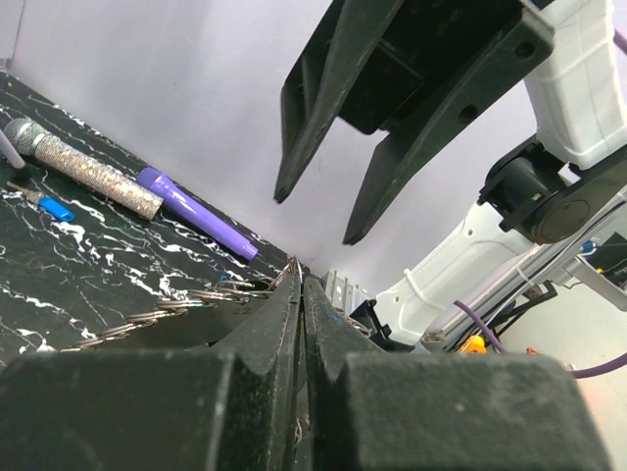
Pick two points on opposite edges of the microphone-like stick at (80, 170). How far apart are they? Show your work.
Real size ≈ 3.9 cm
Opposite edges: (75, 179), (89, 156)
Size in the image = √((89 - 75)² + (179 - 156)²) = 27 px
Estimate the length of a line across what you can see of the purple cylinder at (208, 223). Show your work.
Real size ≈ 23.1 cm
Opposite edges: (141, 171), (252, 258)
Size in the image = √((252 - 141)² + (258 - 171)²) = 141 px
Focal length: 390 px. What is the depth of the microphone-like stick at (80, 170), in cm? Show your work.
Distance = focal length · real size / size in the image = 390 · 3.9 / 27 = 56.3 cm
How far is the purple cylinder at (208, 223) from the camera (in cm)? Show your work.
Distance = focal length · real size / size in the image = 390 · 23.1 / 141 = 63.9 cm
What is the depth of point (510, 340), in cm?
279.1
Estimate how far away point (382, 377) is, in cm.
3.8
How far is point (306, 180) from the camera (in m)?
0.729
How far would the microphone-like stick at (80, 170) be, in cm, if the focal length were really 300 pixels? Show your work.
Distance = focal length · real size / size in the image = 300 · 3.9 / 27 = 43.3 cm
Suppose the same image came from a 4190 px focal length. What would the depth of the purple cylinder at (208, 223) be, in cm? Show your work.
Distance = focal length · real size / size in the image = 4190 · 23.1 / 141 = 686.4 cm
